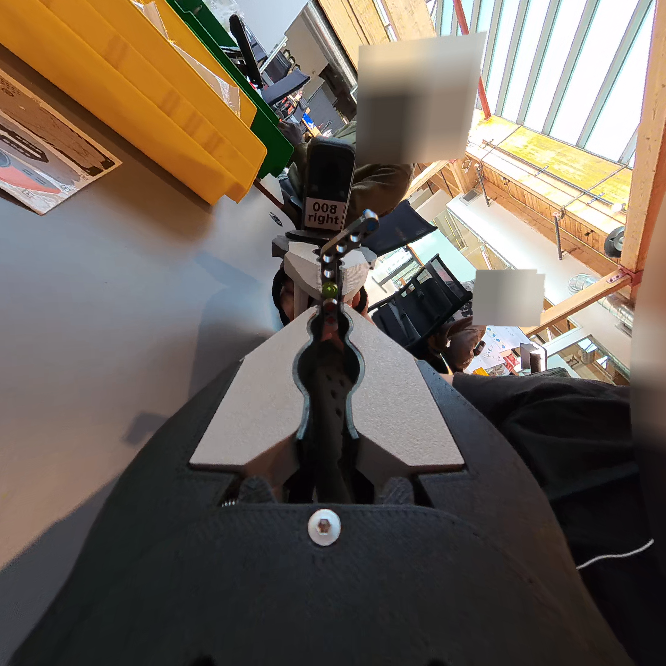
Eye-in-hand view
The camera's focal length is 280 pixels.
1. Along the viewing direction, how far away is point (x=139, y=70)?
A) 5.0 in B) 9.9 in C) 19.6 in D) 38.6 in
B) 9.9 in
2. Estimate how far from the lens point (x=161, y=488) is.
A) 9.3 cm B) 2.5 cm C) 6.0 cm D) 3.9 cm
C) 6.0 cm
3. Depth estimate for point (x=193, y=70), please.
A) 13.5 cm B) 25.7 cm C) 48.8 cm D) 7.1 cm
B) 25.7 cm
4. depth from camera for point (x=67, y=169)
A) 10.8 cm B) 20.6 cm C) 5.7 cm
B) 20.6 cm
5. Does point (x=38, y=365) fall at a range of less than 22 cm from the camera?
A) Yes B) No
A) Yes
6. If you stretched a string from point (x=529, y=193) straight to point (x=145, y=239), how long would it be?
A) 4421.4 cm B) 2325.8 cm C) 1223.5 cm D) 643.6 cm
D) 643.6 cm
